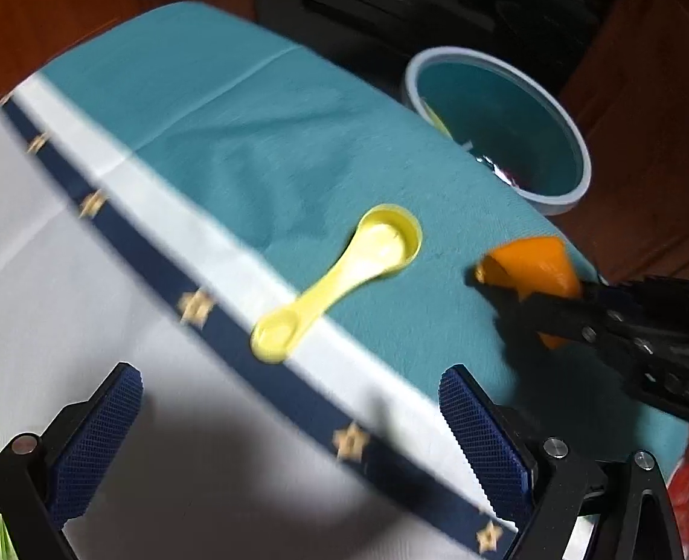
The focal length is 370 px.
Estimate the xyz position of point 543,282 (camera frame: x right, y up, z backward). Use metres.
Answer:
(0.096, -0.002, -0.160)

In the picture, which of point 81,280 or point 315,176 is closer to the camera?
point 81,280

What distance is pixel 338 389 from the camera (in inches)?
6.21

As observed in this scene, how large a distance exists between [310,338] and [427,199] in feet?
0.344

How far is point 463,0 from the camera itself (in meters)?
0.408

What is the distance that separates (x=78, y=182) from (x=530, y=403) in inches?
11.11

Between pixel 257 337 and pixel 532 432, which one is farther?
pixel 257 337

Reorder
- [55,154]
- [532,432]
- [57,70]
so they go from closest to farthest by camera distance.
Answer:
[532,432] < [55,154] < [57,70]

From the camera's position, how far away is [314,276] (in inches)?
6.90

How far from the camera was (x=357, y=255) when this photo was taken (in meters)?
0.174

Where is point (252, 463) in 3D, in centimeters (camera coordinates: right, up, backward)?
(-3.6, -7.7, -13.8)

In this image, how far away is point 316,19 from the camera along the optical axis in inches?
22.91

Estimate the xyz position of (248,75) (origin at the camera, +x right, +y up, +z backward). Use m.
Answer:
(-0.063, 0.144, -0.226)

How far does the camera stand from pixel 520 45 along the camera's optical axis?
41.3 cm

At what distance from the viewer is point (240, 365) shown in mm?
153

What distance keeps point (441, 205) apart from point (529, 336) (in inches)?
3.52

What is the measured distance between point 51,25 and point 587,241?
1.363m

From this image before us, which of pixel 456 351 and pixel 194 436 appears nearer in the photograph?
pixel 194 436

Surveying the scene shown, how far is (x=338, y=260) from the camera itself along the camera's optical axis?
181 mm

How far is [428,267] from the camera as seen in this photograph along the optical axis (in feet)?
0.622

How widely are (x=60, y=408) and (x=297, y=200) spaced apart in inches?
6.29

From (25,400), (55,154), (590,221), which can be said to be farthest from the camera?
(590,221)

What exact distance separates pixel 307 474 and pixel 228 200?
0.455ft
